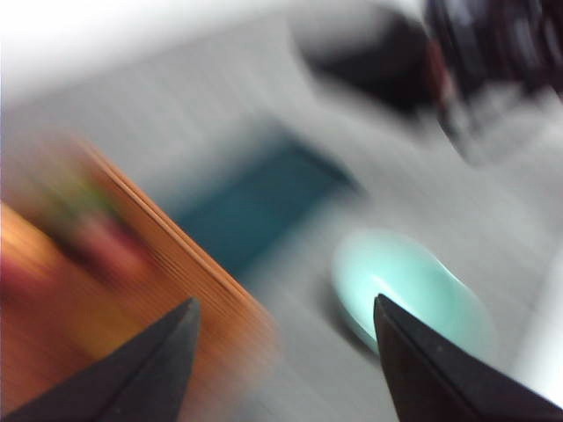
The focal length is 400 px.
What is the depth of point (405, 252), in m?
0.506
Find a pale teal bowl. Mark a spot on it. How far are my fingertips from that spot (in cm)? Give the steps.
Where the fingertips would meet: at (291, 307), depth ≈ 12.3 cm
Pale teal bowl: at (409, 291), depth ≈ 43.8 cm
Ahead = object depth − fingertip depth = 43.8 − 12.3 = 31.5 cm
Right of the fingertips ≈ 13.2 cm
Down from the fingertips ≈ 5.8 cm
Total distance = √(ahead² + right² + down²) = √(31.5² + 13.2² + 5.8²) = 34.6 cm
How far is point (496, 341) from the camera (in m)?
0.430
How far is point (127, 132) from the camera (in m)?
0.638
